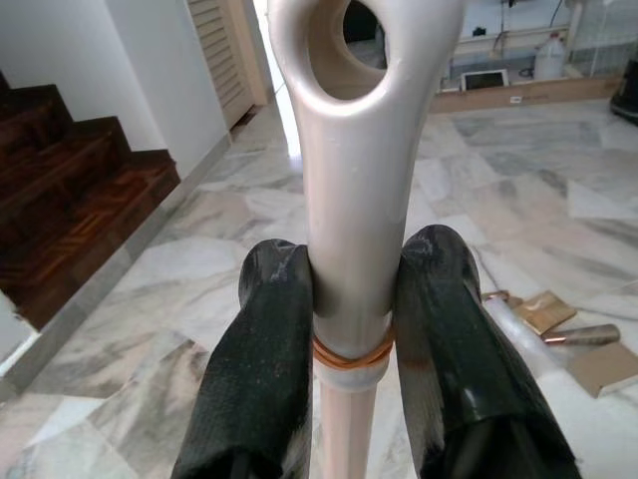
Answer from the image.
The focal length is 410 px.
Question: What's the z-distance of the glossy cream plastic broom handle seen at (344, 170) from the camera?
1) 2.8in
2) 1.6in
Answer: 1

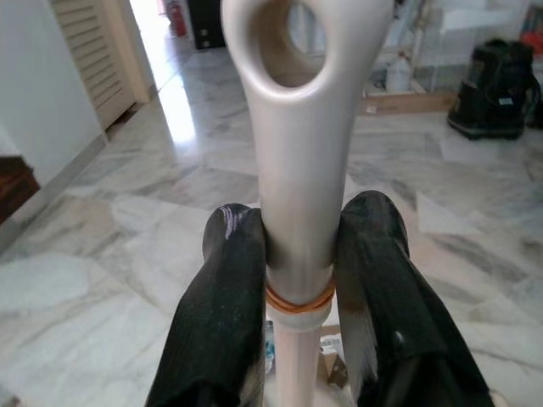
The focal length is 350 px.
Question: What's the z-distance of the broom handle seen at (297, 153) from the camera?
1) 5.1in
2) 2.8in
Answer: 2

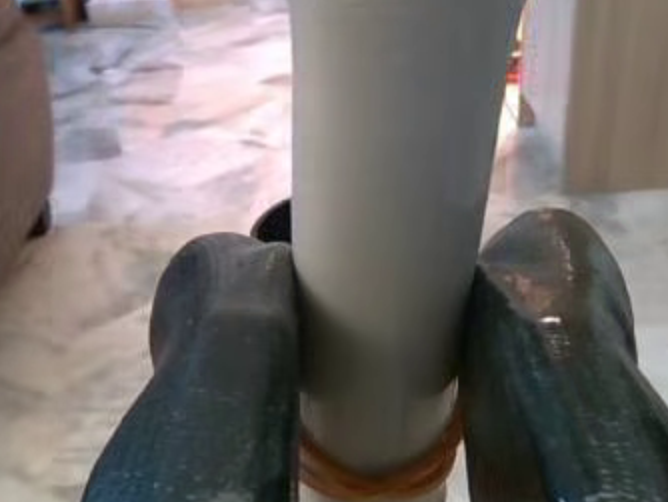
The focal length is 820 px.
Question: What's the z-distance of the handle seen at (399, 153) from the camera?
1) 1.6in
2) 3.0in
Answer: 2

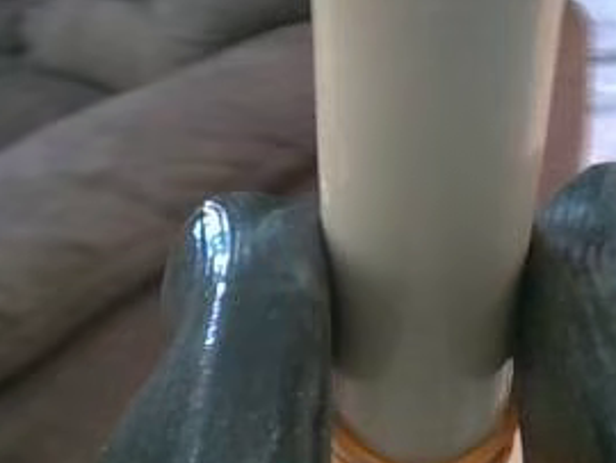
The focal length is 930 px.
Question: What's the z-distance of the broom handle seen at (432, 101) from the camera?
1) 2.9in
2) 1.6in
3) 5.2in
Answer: 1

